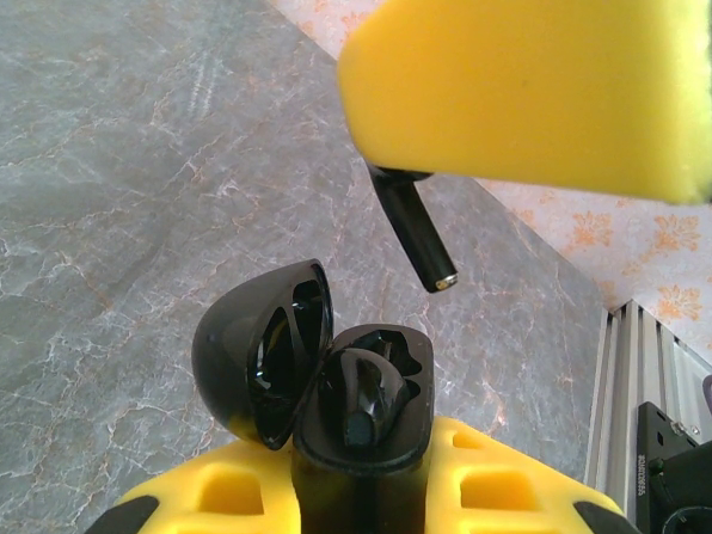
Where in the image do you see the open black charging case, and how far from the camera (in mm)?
[366,398], 65 mm

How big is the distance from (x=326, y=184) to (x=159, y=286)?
198 millimetres

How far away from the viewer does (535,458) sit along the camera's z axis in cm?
32.3

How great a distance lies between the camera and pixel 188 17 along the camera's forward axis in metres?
0.49

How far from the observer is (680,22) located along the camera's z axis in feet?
0.12

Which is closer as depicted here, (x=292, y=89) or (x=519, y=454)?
(x=519, y=454)

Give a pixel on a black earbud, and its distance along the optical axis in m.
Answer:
[417,233], 0.068 m

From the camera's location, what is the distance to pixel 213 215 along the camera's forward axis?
1.036 feet

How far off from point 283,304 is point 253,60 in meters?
0.49

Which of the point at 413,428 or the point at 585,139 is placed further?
the point at 413,428

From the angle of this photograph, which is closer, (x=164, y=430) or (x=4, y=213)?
(x=164, y=430)

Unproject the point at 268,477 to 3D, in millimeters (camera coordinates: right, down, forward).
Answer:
(-12, 30, 66)

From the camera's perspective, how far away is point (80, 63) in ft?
1.15

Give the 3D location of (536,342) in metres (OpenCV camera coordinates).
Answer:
(0.164, 0.068, 0.424)

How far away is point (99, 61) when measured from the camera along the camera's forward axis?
1.193ft

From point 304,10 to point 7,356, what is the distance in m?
0.66

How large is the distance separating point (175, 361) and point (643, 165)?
0.754ft

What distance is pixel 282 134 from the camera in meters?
0.43

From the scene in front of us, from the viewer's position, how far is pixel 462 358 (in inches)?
13.89
